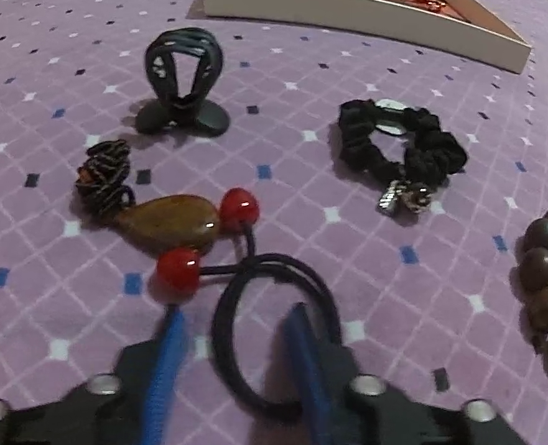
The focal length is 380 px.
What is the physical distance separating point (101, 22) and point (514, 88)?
37.3cm

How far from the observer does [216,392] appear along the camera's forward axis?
108 millimetres

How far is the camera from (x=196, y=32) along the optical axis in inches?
6.43

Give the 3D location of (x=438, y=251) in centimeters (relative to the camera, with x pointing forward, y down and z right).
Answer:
(15.2, 1.2, 7.0)

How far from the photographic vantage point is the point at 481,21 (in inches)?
15.21

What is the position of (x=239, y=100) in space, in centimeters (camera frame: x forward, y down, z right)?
(20.6, -6.8, -1.9)

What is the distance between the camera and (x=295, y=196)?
163 mm

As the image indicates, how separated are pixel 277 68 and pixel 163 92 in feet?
0.316

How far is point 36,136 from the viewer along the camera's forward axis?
166 mm

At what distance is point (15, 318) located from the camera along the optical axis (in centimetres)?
10.8

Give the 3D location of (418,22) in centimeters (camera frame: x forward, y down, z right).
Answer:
(29.4, -17.7, 13.5)

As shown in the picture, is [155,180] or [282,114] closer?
[155,180]

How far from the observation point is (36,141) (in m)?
0.164

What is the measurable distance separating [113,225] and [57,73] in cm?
14.6

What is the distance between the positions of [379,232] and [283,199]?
0.042 metres

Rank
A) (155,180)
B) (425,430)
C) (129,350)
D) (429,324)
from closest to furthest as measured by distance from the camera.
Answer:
(425,430)
(129,350)
(429,324)
(155,180)

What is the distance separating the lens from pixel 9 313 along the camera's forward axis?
0.108 meters

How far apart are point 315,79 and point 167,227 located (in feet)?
0.486

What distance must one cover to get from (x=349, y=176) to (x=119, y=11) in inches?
10.97

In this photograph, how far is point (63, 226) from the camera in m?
0.135

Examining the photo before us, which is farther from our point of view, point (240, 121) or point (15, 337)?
point (240, 121)

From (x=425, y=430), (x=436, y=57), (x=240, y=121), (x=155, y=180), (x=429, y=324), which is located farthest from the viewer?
(x=436, y=57)

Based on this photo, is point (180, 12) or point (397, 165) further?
point (180, 12)
